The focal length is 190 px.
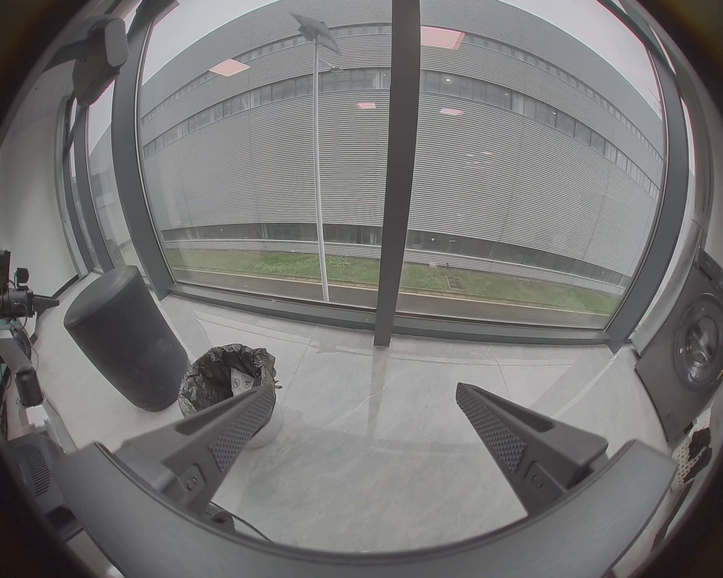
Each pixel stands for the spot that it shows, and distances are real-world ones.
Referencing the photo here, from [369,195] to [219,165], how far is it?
656mm

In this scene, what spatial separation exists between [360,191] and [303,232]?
0.279 meters

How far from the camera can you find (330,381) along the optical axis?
25.36 inches

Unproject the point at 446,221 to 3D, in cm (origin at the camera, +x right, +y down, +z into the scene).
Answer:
(30.2, -24.4, 63.9)

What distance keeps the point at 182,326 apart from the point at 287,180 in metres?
0.913

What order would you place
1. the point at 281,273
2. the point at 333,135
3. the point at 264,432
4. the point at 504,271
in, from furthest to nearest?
1. the point at 281,273
2. the point at 504,271
3. the point at 333,135
4. the point at 264,432

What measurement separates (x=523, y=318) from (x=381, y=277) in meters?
0.773

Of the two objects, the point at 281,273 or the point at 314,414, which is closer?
the point at 314,414

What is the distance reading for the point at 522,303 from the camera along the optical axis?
747 mm

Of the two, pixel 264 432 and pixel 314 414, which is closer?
pixel 264 432

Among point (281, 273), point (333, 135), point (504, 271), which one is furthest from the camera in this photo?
point (281, 273)

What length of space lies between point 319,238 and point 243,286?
1.780 feet

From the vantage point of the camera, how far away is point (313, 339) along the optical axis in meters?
0.798

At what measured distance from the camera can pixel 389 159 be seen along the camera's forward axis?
1.386 feet

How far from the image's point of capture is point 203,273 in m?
0.966

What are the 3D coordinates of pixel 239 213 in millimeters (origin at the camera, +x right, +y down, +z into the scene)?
(-529, -332, 736)

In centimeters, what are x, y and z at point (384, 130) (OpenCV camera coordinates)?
(7.3, -50.0, 50.8)

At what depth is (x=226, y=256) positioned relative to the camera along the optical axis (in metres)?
0.870

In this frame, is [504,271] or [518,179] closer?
[518,179]

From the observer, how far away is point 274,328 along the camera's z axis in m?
0.839

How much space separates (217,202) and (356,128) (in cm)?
67.4

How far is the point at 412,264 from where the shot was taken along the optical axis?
74.9 cm

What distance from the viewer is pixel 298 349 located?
2.472 ft
